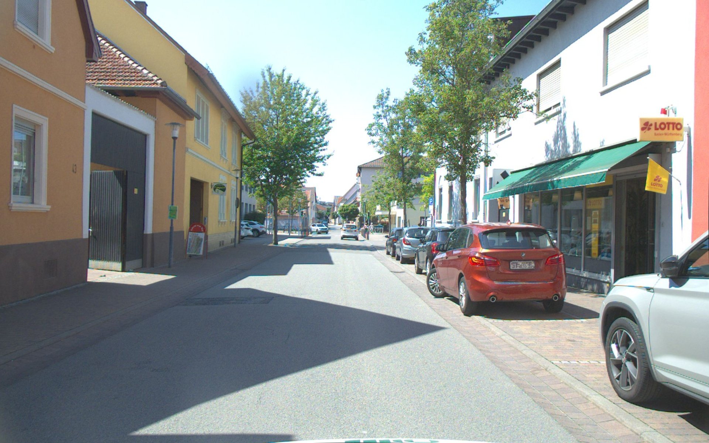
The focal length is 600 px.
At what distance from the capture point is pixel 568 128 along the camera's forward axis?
52.6 ft

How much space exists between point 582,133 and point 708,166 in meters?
5.35

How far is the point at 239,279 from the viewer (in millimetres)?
15033

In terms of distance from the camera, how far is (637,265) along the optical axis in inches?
209

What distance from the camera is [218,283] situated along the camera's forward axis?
14021mm

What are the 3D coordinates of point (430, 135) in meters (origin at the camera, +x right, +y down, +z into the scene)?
(1.72, -1.95, 14.74)

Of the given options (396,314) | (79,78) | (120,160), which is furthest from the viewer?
(120,160)

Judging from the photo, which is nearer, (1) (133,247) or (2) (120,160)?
(2) (120,160)

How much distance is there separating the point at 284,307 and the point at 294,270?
27.6 feet

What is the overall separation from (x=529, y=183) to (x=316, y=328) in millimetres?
9112

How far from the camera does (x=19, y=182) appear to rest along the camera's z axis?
11.5 m

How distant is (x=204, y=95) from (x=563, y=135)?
16635 millimetres

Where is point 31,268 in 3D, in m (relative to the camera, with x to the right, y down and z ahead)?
(-6.28, 0.93, 11.40)

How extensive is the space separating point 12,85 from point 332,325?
7177 mm

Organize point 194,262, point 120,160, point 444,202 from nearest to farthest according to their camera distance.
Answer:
point 120,160
point 194,262
point 444,202

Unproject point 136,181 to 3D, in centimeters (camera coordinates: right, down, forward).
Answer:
(-680, -104, 1806)

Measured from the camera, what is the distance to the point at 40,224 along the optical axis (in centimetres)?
1180

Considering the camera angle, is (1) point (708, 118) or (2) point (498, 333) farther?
(1) point (708, 118)

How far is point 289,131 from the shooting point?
3899 cm

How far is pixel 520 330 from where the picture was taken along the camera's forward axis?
8128mm

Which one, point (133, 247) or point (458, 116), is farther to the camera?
point (133, 247)

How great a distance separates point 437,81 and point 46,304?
9.79 metres

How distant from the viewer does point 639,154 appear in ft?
38.6
